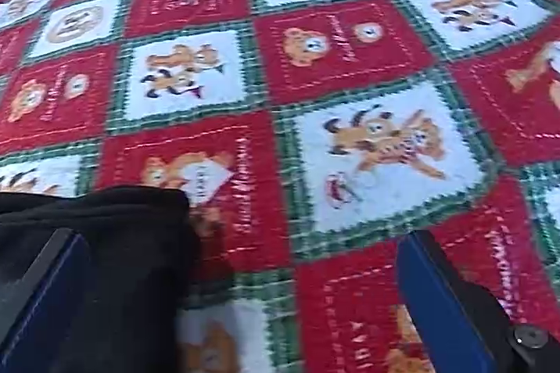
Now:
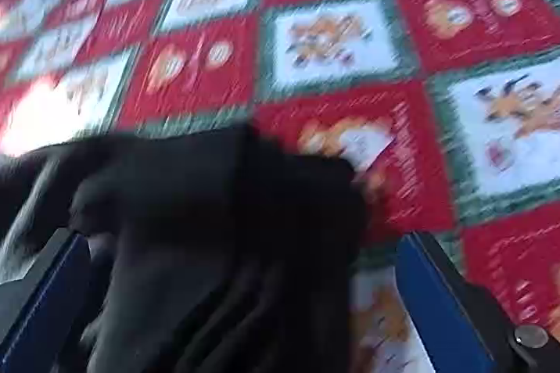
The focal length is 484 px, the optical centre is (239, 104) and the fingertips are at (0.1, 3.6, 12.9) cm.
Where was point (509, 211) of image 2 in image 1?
[346, 247]
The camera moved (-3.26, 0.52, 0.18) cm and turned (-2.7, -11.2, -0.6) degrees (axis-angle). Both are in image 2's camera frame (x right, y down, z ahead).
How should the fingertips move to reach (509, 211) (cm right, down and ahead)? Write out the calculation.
Same point in image 1: (346, 247)
Lens distortion: too large to triangulate
Estimated depth ≈ 16.8 cm
Right of the camera ≈ 10.8 cm
Down from the camera ≈ 4.3 cm
Offset = (right, down, depth) - fingertips = (10.8, 4.3, 16.8) - (0.1, 3.6, 12.9) = (10.7, 0.7, 3.9) cm
Is that point where the fingertips would close? no
